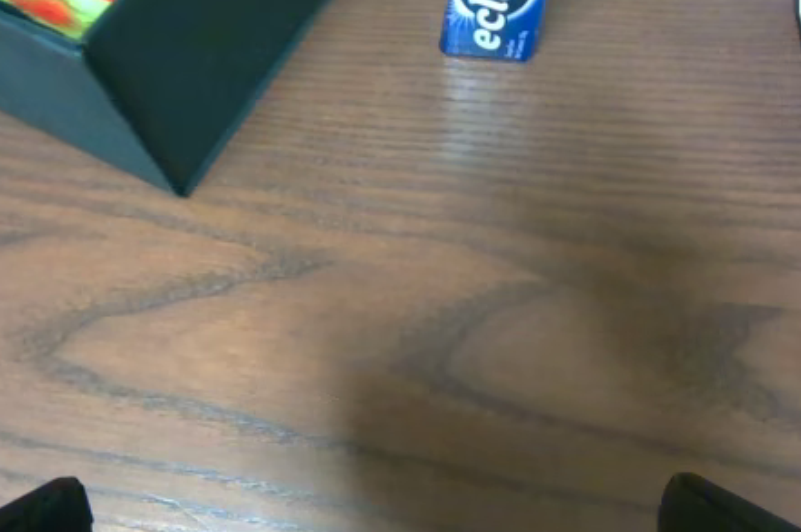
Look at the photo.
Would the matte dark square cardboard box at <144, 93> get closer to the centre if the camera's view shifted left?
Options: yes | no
yes
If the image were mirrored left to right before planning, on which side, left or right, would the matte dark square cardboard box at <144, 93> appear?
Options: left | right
right
